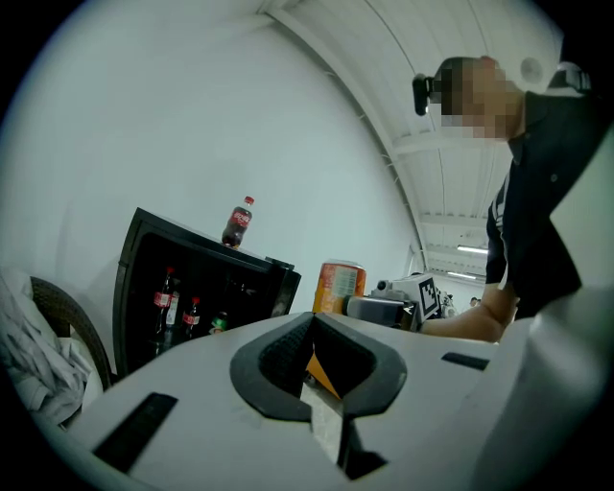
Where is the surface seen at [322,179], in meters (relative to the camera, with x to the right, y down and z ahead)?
(0.097, -0.456, 0.966)

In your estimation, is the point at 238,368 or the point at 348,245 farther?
the point at 348,245

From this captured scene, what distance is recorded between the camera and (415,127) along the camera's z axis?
3.724ft

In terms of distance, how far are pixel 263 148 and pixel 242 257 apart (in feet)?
2.142

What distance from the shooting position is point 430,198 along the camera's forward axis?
2.055m

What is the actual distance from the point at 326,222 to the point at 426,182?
2.034 meters

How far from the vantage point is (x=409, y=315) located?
0.170 m

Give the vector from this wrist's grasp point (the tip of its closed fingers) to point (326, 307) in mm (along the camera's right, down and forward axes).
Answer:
(14, 27, 64)

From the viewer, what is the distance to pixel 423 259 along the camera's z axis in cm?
420.4

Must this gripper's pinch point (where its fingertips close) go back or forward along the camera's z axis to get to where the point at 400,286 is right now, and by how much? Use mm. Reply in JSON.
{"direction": "forward", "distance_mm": 99}

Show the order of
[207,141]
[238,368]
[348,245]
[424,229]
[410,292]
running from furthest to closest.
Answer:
1. [424,229]
2. [348,245]
3. [207,141]
4. [410,292]
5. [238,368]

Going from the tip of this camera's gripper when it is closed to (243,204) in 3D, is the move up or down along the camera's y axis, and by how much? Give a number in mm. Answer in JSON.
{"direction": "up", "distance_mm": 171}

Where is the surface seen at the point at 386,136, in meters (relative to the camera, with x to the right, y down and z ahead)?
(0.859, -1.205, 1.283)

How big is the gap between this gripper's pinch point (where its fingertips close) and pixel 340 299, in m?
0.072

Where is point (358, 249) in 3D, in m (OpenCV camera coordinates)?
(0.479, 0.053, 1.366)

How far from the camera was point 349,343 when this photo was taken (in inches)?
2.76

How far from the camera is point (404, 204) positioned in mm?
2272

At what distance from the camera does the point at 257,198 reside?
2.280 ft

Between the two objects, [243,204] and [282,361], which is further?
[243,204]

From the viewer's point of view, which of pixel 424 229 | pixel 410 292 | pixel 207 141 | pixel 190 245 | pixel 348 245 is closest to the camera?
pixel 410 292

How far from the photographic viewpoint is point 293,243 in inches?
34.18

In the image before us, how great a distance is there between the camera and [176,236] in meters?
0.221

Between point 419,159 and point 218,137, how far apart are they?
2261 millimetres

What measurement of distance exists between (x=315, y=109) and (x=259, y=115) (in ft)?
1.591

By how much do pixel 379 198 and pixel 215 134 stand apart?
5.426 feet

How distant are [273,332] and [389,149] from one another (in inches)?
80.50

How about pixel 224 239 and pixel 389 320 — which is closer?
pixel 389 320
